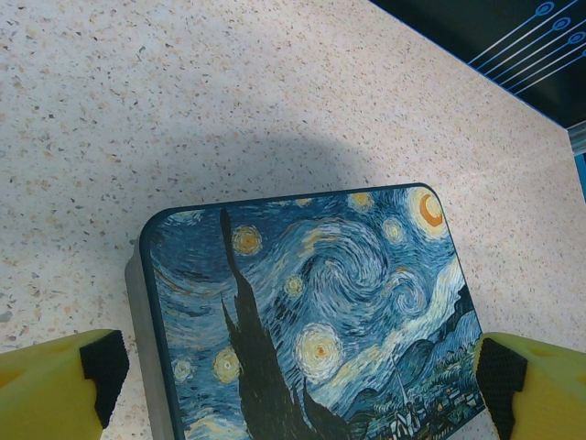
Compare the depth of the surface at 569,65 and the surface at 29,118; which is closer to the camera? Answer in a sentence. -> Depth-wise, of the surface at 569,65 and the surface at 29,118, the nearer is the surface at 29,118.
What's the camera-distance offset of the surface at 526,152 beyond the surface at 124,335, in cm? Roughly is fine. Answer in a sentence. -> Measured from the camera, the surface at 526,152 sits behind the surface at 124,335 by 29 cm.
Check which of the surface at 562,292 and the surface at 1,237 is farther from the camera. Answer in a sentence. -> Comparing the surface at 562,292 with the surface at 1,237, the object at greater depth is the surface at 562,292.
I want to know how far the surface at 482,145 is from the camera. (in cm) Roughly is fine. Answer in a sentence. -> From the viewpoint of this photo, the surface at 482,145 is 42 cm away.
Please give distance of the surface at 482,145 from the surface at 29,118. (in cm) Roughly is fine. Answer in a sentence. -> The direct distance between the surface at 482,145 and the surface at 29,118 works out to 43 cm.
